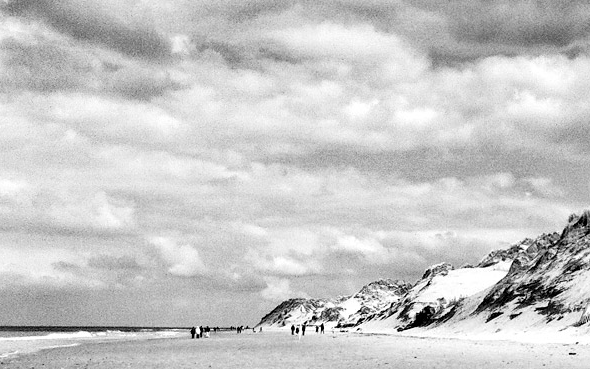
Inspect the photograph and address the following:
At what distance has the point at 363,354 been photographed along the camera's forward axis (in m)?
41.7

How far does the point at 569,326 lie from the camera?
187ft

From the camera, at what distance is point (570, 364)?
28.8 meters

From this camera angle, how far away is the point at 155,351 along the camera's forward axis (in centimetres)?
5053

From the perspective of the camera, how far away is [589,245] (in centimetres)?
7663

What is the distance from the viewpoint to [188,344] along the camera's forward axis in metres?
65.5

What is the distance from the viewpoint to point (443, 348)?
46119mm
